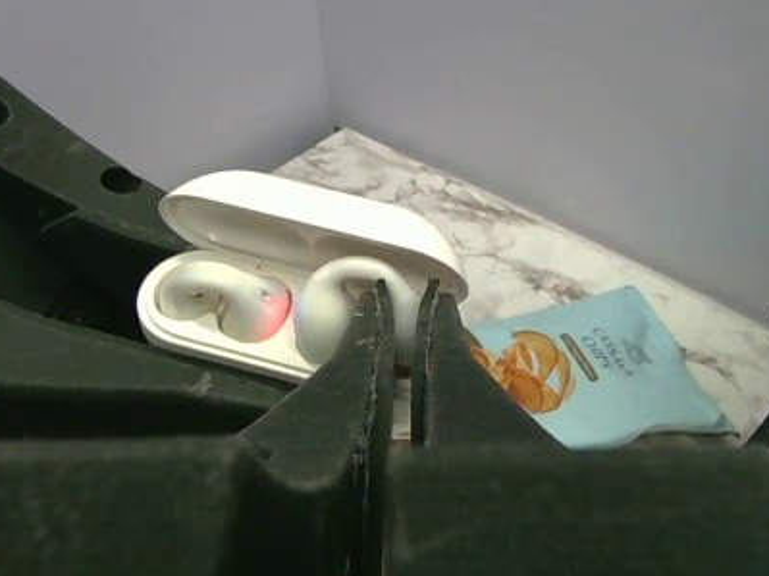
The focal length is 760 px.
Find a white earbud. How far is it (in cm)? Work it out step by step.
Position in the image: (249, 305)
Endpoints: (161, 282), (285, 317)
Span in pixels = √((285 − 161)² + (317 − 282)²) = 129 px
True span ≈ 2.8 cm
Depth = focal length × true span / span in pixels = 760 × 2.8 / 129 = 16.5 cm
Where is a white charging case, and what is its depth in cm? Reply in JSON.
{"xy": [261, 224], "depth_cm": 15.4}
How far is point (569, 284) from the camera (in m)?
0.80
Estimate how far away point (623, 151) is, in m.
0.77
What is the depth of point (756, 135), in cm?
66.3
